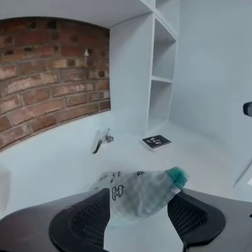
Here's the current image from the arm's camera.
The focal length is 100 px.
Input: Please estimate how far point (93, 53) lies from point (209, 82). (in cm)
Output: 64.2 centimeters
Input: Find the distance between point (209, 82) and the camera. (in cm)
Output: 44.6 centimeters
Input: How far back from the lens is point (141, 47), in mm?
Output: 334 millimeters
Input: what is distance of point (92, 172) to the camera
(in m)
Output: 0.271 meters
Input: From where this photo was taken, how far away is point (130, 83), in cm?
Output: 42.3 centimeters
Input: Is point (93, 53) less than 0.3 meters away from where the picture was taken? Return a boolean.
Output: False
